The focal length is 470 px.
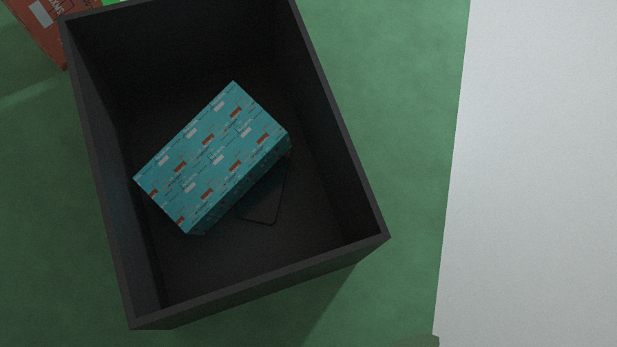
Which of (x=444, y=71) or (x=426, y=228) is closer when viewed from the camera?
(x=426, y=228)

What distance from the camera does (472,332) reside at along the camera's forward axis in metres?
1.317

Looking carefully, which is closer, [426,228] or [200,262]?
[200,262]

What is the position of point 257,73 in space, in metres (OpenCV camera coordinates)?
(-0.090, -0.178, 0.839)

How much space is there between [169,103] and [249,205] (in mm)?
230

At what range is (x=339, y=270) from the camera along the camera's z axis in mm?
744

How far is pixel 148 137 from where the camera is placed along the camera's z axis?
78.5 cm

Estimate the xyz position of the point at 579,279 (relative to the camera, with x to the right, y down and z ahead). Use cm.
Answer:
(79.9, 31.4, 138.9)

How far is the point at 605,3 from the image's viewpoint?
5.653ft

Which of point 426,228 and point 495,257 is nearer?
point 426,228

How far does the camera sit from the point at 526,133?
152.7 cm

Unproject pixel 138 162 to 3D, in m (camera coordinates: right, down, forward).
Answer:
(-0.279, -0.019, 0.770)

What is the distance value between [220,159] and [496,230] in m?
1.041

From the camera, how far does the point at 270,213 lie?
2.468 ft

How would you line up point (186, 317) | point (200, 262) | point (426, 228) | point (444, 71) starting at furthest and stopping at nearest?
point (444, 71)
point (426, 228)
point (200, 262)
point (186, 317)

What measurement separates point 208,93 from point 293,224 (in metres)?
0.275

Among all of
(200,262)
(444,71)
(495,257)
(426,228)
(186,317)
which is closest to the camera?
(186,317)

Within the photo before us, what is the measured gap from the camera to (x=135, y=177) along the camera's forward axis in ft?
2.169

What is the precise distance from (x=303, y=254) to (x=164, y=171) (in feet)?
0.814

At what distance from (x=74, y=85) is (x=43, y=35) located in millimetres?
224

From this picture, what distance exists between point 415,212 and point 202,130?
14.56 inches

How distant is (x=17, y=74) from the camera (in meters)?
0.805

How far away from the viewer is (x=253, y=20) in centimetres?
72.8
